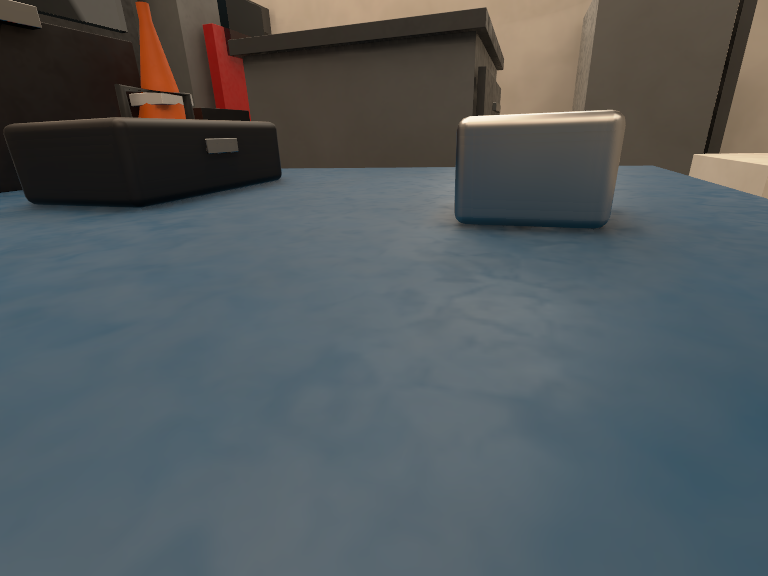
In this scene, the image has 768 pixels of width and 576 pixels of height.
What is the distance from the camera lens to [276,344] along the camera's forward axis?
0.594 ft

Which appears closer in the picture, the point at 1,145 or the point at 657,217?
the point at 657,217

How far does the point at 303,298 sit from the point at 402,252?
10.9 cm

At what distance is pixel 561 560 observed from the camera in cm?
8.6

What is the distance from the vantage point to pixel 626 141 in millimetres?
2384

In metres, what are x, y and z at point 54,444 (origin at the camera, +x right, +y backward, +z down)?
(-0.103, -0.125, 0.049)

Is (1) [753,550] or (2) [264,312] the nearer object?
(1) [753,550]

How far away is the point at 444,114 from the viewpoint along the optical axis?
131.7cm

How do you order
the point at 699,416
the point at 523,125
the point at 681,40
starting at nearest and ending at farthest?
the point at 699,416 < the point at 523,125 < the point at 681,40

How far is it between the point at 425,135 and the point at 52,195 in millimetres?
1059

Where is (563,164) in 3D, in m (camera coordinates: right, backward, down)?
(0.155, -0.347, -0.107)

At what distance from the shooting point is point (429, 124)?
1342 millimetres

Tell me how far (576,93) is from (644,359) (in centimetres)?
333.1

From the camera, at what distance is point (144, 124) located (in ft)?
1.827

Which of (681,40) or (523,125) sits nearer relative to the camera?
(523,125)

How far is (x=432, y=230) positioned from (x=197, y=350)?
0.255m

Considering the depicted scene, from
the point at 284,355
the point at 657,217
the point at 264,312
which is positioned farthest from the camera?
the point at 657,217

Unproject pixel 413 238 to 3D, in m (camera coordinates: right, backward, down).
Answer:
(0.026, -0.356, -0.044)

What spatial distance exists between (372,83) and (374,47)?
0.106 m

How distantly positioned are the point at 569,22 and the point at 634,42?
37.27 inches

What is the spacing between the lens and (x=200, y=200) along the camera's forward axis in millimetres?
627

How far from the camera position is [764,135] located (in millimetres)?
2823

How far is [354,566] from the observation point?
87 millimetres
